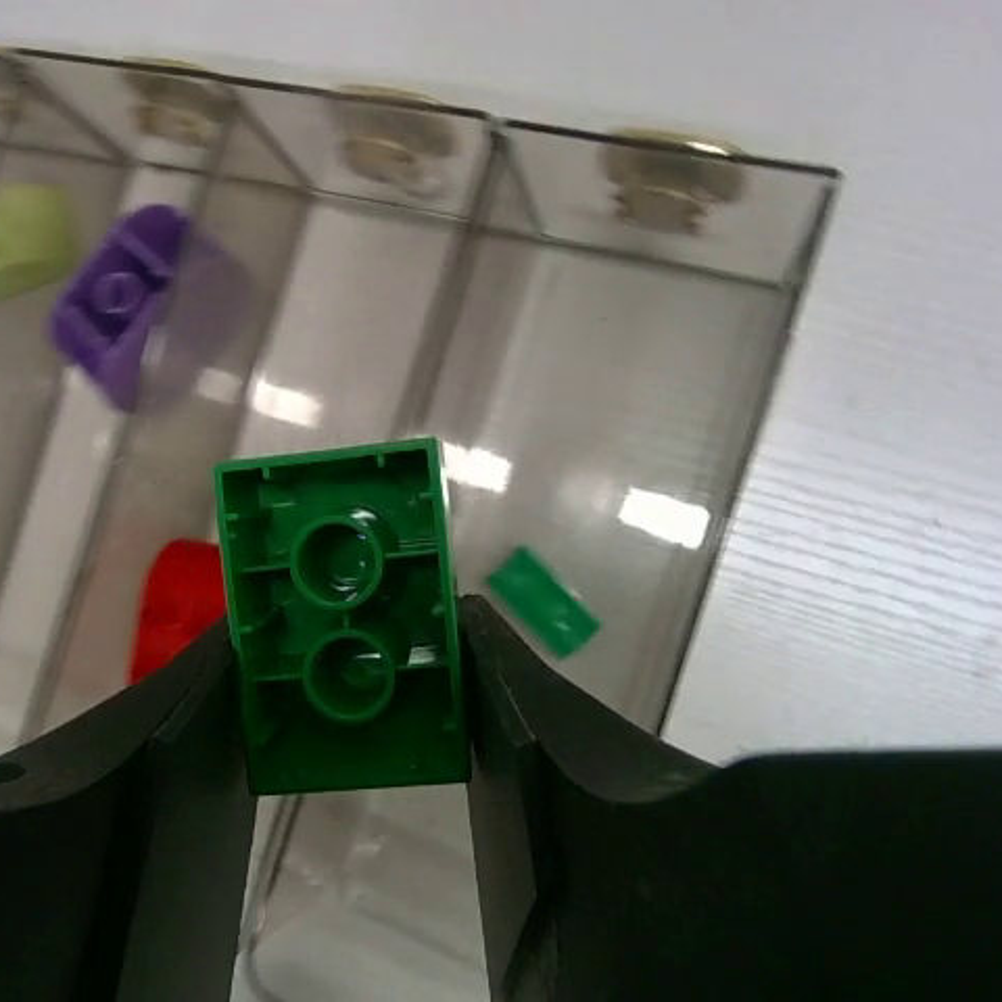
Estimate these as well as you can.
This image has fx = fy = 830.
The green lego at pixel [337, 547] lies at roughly 12.3 cm from the camera.
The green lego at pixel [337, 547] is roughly 3.1 cm across.
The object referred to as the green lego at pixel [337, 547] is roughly 4.8 cm long.
